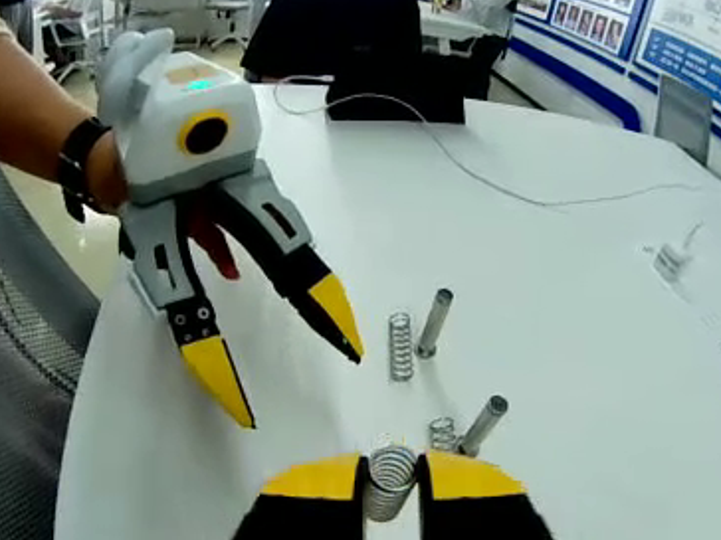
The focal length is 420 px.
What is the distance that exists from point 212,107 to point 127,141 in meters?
0.046

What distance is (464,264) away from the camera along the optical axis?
37.8 cm

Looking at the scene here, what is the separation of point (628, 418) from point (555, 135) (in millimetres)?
595

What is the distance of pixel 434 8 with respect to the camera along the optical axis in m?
2.313

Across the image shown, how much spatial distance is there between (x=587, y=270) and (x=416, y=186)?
21.4 centimetres

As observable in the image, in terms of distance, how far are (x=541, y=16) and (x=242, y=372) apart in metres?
4.059

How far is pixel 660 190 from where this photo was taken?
0.602 metres

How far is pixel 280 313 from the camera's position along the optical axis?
0.309 metres

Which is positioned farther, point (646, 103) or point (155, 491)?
point (646, 103)

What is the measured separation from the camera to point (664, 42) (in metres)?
1.797

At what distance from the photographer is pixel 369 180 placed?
47.1 cm

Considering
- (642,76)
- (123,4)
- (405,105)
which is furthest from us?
(123,4)

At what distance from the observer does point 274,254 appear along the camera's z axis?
0.228 m

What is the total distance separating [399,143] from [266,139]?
182 mm

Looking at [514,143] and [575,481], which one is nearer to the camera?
[575,481]

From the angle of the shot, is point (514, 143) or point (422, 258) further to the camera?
point (514, 143)

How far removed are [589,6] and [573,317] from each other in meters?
3.334

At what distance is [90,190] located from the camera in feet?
0.749

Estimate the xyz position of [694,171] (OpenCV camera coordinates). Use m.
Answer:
(0.801, -0.236, 0.752)

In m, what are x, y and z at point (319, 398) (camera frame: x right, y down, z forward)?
(-0.027, 0.082, 0.259)

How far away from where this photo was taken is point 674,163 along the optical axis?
75.4 centimetres

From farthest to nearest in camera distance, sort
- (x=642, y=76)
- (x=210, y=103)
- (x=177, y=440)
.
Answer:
(x=642, y=76) → (x=177, y=440) → (x=210, y=103)

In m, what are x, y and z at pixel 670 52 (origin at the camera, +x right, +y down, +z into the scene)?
(1.869, -1.335, 1.771)
